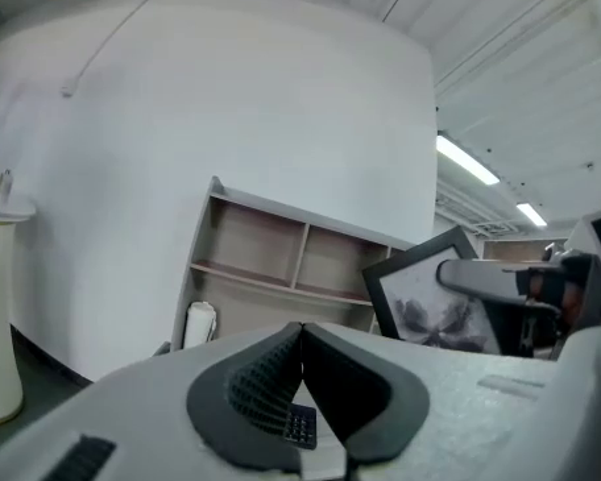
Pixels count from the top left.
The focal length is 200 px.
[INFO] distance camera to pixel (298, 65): 74.9 cm
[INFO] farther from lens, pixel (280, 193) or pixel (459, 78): Pixel (459, 78)
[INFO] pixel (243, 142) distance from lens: 69.5 cm
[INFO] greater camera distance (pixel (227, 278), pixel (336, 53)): Pixel (336, 53)
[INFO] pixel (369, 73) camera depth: 84.0 cm
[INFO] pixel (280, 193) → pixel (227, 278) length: 36.6 cm
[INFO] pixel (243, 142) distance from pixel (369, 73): 81.5 cm
